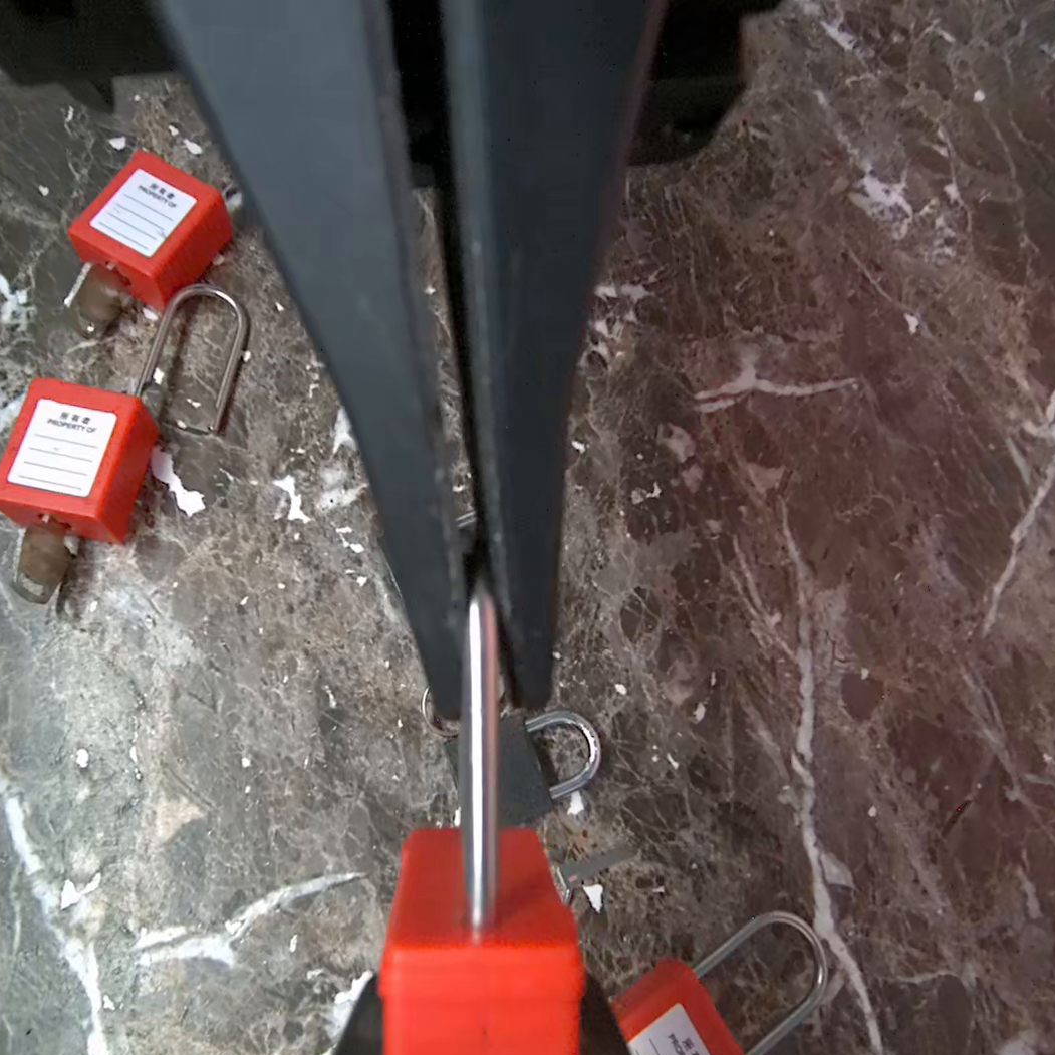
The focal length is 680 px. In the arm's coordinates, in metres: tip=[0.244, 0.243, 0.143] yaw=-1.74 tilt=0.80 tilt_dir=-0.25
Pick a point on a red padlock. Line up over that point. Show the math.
Red padlock: pixel (483, 1022)
Going straight down, the gripper lands at: (466, 1008)
Gap right in the picture: about -0.001 m
Gap up in the picture: about 0.004 m
Picture right, in the arm's axes = (cos(yaw), sin(yaw)) = (cos(-1.74), sin(-1.74)) = (-0.168, -0.986)
Picture up, in the arm's axes = (-sin(yaw), cos(yaw)) = (0.986, -0.168)
Move = gap right * picture right + gap up * picture up = -0.001 * (-0.168, -0.986) + 0.004 * (0.986, -0.168) = (0.004, 0.000) m
Target = tip + move = (0.244, 0.243) + (0.004, 0.000) = (0.248, 0.243) m
Distance to move = sqrt(0.004^2 + 0.000^2) = 0.004 m
Lined up before moving (within 0.02 m)? 0.004 < 0.02, so yes
